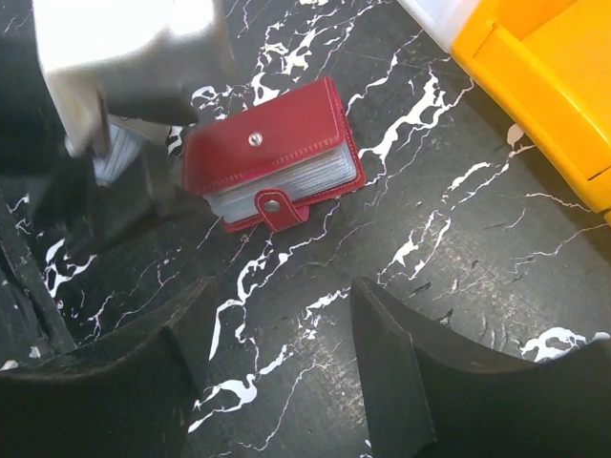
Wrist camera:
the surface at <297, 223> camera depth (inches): 10.9
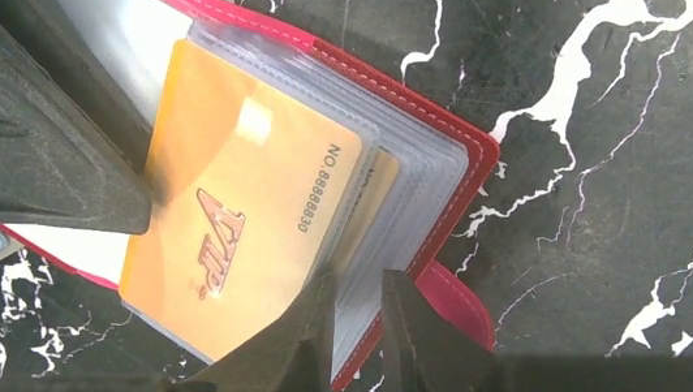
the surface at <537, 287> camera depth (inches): 6.5
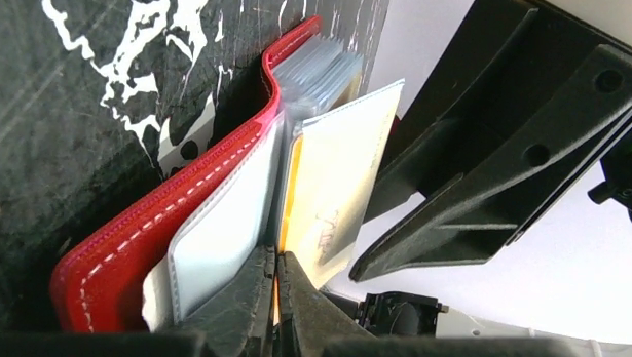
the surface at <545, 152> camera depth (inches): 6.8
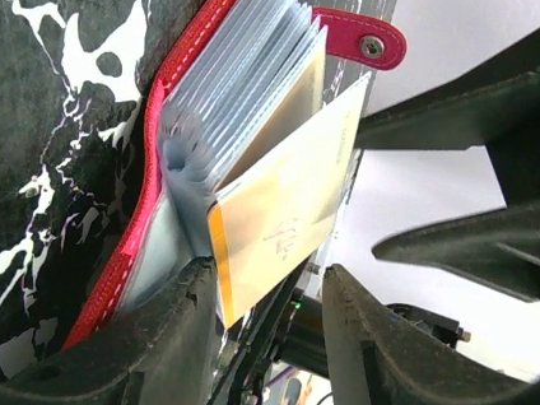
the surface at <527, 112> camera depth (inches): 7.9
